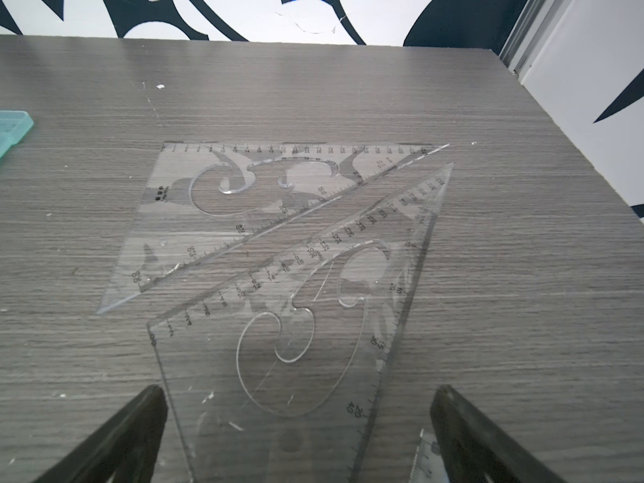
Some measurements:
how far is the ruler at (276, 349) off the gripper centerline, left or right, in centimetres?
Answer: Left 1.8 centimetres
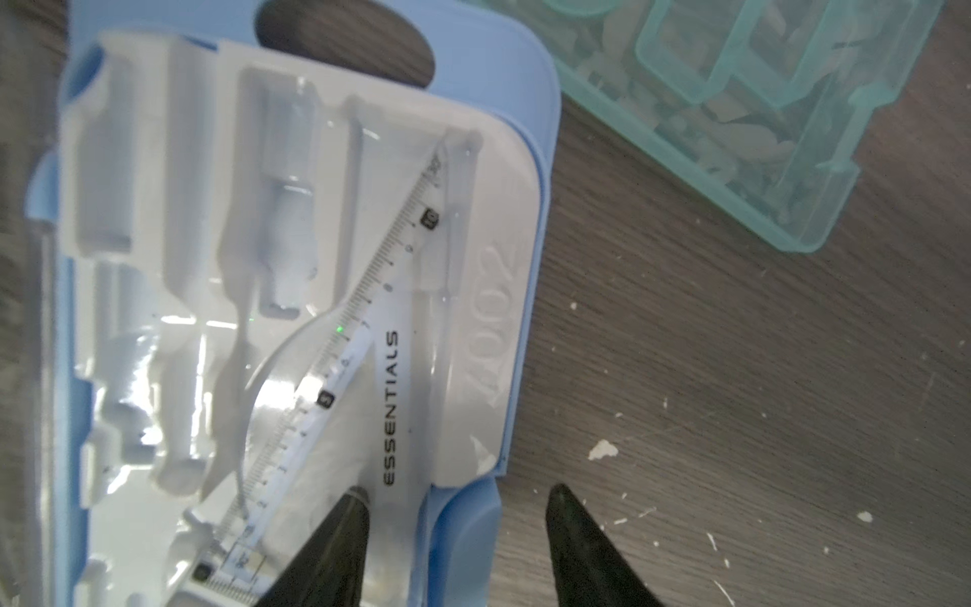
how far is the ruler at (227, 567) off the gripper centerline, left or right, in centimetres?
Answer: Left 5.9 centimetres
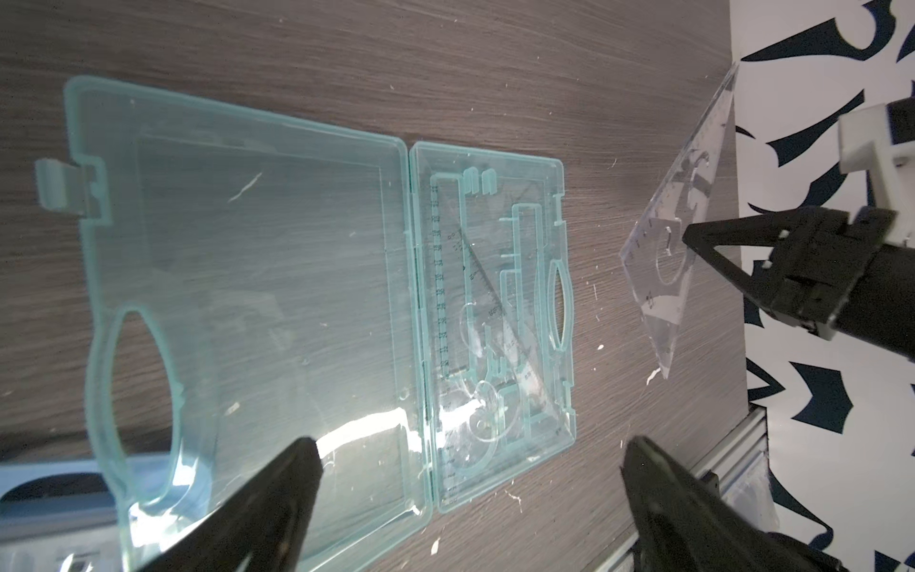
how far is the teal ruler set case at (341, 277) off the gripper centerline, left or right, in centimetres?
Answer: Left 7.8 centimetres
